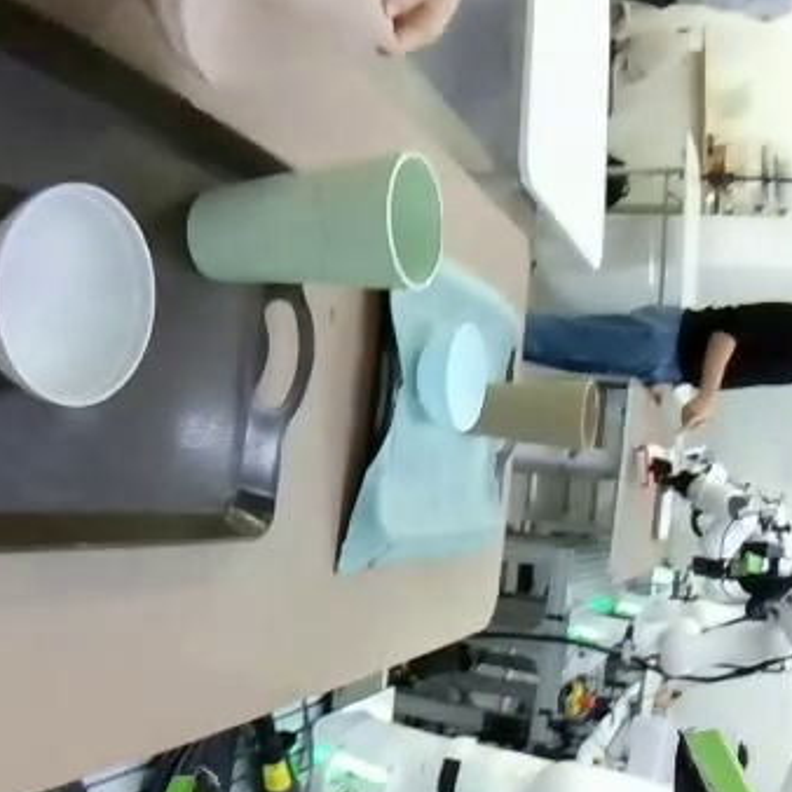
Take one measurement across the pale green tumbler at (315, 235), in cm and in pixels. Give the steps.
True size ≈ 7.1 cm
Opposite edges: (315, 172), (315, 282)
Size in the image = 282 − 172 = 110 px
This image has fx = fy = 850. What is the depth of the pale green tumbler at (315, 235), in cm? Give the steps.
Distance from the camera = focal length × true size ÷ size in the image = 850 × 7.1 ÷ 110 = 54.9 cm
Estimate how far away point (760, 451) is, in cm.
378.9
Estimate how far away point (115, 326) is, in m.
0.480
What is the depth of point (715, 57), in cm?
321.5
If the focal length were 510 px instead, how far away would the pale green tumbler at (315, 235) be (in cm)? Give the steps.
Distance from the camera = focal length × true size ÷ size in the image = 510 × 7.1 ÷ 110 = 32.9 cm
